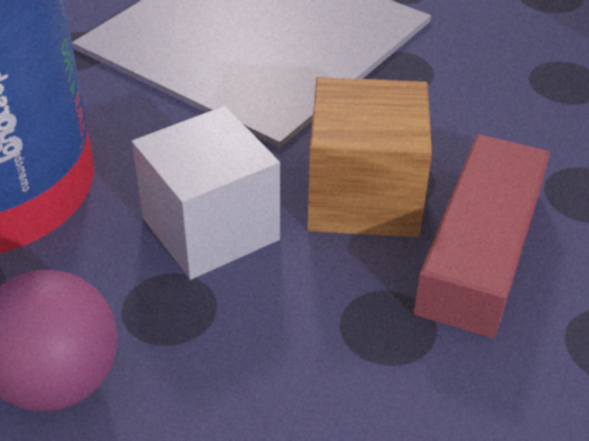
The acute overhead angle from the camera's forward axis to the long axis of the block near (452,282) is 21 deg.
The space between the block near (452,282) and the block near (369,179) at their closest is 0.007 m.
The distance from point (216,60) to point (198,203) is 0.104 m.
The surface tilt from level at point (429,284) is 90 deg.
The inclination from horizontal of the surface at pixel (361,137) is 0 deg.
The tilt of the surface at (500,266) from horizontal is 0 deg.
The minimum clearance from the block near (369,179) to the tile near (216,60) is 0.012 m.
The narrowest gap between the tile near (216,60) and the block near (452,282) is 0.056 m.
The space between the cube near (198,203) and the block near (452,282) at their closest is 0.044 m.
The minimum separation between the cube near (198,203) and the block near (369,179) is 0.009 m.
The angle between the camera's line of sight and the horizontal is 44 deg.
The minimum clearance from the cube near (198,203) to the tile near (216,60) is 0.023 m.
